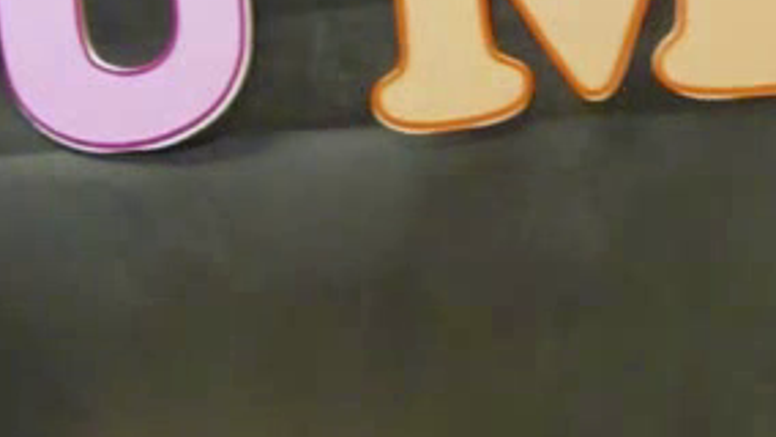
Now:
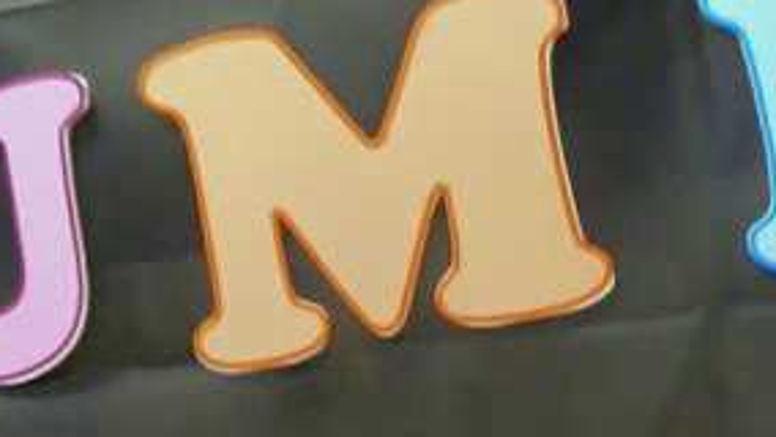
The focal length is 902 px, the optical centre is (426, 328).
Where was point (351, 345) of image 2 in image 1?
[555, 109]
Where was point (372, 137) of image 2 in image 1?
out of view
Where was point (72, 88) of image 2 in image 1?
out of view
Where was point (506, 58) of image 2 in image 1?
out of view
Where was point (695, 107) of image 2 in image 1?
out of view
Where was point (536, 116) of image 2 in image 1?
out of view
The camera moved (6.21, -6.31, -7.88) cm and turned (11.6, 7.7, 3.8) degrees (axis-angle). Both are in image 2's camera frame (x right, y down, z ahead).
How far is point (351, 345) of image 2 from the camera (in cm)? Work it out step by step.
Same point in image 1: (555, 109)
Lens distortion: too large to triangulate
Depth by eye ≈ 72.3 cm
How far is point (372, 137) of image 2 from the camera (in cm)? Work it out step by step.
Same point in image 1: out of view, so can't triangulate
Depth by eye ≈ 70.2 cm
